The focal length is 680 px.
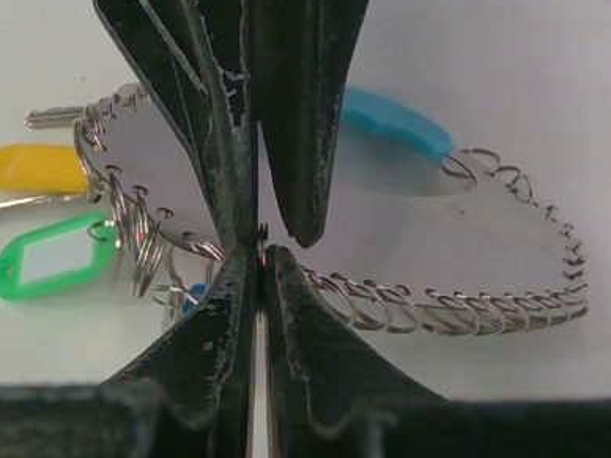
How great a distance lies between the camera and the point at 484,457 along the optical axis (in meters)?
0.033

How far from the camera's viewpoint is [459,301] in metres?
0.193

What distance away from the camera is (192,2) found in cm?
12.3

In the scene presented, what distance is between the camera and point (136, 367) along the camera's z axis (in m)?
0.086

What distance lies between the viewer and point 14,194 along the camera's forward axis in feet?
0.732

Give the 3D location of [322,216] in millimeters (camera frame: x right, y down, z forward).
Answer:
(3, -3, 154)

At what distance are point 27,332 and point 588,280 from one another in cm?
21.2

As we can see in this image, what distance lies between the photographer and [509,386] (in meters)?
0.251

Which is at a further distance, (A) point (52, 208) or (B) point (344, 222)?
(A) point (52, 208)

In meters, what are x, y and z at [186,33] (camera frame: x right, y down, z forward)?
(-0.025, -0.041, 0.140)

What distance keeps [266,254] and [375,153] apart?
138 millimetres

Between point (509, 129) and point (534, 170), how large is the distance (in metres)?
0.021

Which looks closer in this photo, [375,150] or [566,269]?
[566,269]

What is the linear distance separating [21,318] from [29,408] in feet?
0.635

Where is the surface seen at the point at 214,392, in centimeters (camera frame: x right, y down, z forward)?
(-1.0, 1.8, 7.6)

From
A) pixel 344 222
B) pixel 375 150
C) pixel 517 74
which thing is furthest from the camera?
pixel 517 74

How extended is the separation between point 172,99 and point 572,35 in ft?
0.804

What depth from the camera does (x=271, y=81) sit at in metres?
0.148

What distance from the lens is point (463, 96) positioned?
29.5 centimetres

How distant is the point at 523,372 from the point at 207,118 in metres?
0.169

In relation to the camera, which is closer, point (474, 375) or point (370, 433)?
point (370, 433)

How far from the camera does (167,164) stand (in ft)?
0.591

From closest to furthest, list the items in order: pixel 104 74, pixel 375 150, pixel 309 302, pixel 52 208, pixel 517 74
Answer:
1. pixel 309 302
2. pixel 52 208
3. pixel 104 74
4. pixel 375 150
5. pixel 517 74
